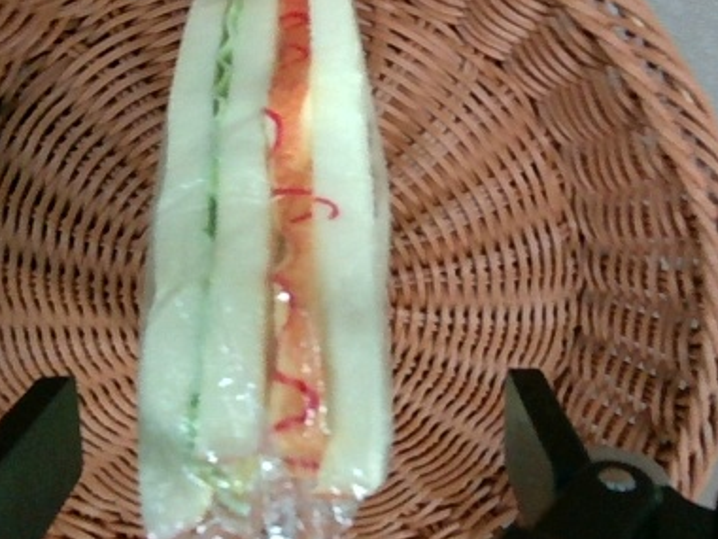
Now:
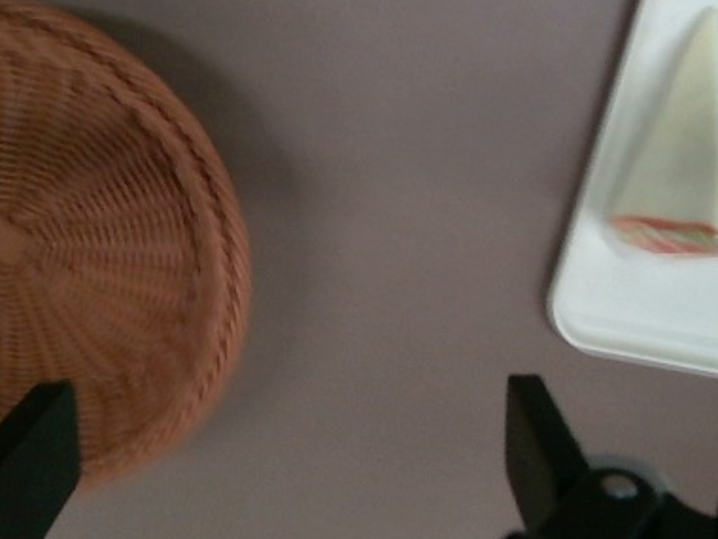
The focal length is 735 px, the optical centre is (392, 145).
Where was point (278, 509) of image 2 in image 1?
out of view
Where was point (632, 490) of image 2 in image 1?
on the gripper
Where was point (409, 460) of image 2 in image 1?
out of view
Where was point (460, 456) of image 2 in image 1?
out of view
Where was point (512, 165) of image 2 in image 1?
out of view
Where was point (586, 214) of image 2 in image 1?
out of view
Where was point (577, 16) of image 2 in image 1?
out of view
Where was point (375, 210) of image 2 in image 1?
out of view
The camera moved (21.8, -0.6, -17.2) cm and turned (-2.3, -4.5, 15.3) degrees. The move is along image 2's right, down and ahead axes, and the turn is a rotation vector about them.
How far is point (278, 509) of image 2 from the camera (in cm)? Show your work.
Match in image 1: out of view, so can't triangulate
Depth ≈ 49.7 cm
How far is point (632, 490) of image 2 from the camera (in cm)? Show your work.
Match in image 1: it moves with the camera, so can't triangulate
Depth ≈ 10.3 cm
